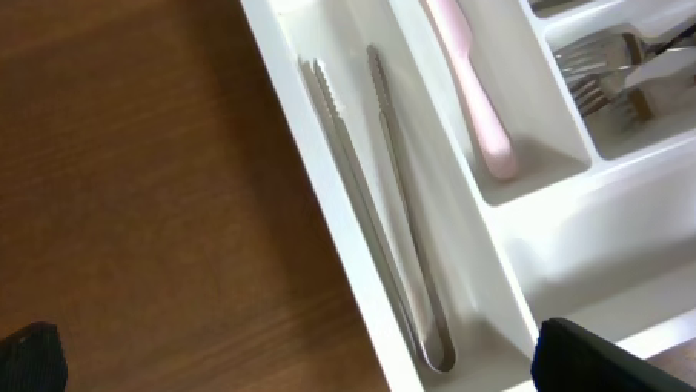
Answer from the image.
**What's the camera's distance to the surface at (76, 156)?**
33.7 cm.

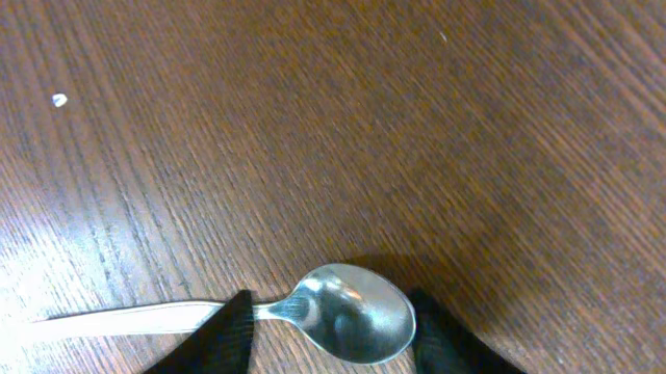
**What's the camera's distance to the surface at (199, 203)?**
11.4 cm.

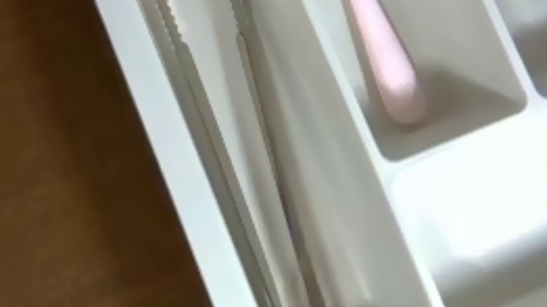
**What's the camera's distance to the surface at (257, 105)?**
36.0 cm.

